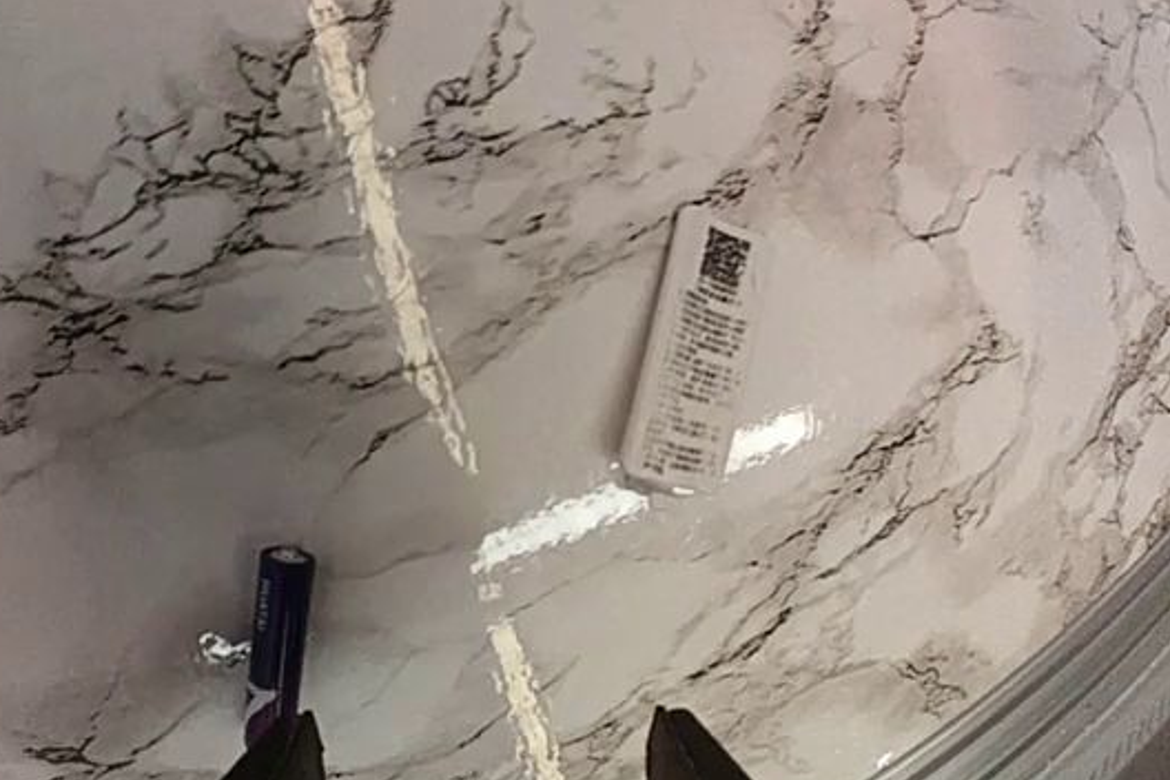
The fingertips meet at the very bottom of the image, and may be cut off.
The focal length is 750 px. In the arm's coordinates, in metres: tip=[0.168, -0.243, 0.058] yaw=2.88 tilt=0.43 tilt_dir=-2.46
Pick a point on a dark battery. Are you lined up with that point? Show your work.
Dark battery: pixel (282, 568)
Going straight down, the gripper lands at: (419, 613)
Offset right in the picture ≈ -0.025 m
Offset up in the picture ≈ 0.014 m
Picture right, in the arm's axes = (cos(yaw), sin(yaw)) = (cos(2.88), sin(2.88)) = (-0.966, 0.259)
Picture up, in the arm's axes = (-sin(yaw), cos(yaw)) = (-0.259, -0.966)
Move = offset right × picture right + offset up × picture up = -0.025 × (-0.966, 0.259) + 0.014 × (-0.259, -0.966) = (0.021, -0.020) m
Target = tip + move = (0.168, -0.243) + (0.021, -0.020) = (0.189, -0.263) m
Length of the move = √(0.021² + (-0.020)²) = 0.029 m
Lined up (within 0.02 m)? 0.029 ≥ 0.02, so no
